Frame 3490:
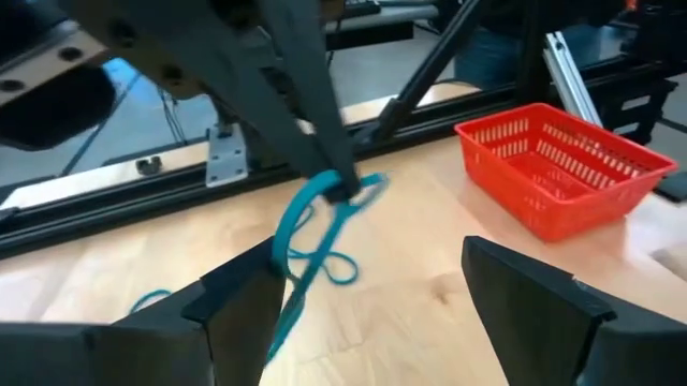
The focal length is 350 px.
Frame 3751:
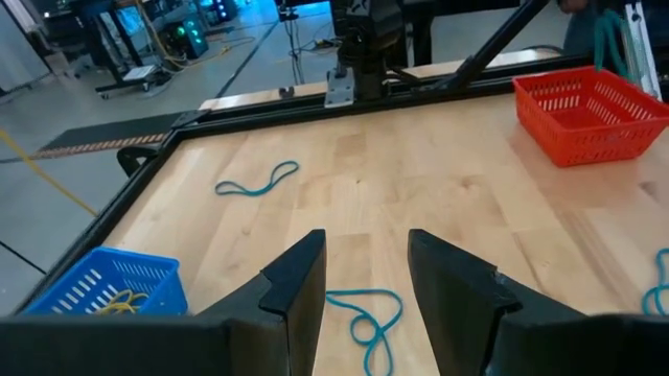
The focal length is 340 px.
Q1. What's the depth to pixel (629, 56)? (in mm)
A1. approximately 459 millimeters

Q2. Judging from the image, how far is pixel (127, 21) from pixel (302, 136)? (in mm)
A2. approximately 4727 millimeters

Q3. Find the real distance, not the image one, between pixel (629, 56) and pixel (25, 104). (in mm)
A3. approximately 5918 millimeters

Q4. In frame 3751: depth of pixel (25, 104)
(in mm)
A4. approximately 4304 millimeters

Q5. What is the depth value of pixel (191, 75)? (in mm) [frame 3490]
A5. approximately 88 millimeters

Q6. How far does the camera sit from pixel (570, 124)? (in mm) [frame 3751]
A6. approximately 450 millimeters

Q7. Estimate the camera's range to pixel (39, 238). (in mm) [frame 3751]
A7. approximately 1934 millimeters

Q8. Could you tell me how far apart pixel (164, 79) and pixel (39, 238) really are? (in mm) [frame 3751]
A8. approximately 2567 millimeters

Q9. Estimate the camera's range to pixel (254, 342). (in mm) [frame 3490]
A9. approximately 78 millimeters

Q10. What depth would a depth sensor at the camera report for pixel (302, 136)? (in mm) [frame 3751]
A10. approximately 560 millimeters

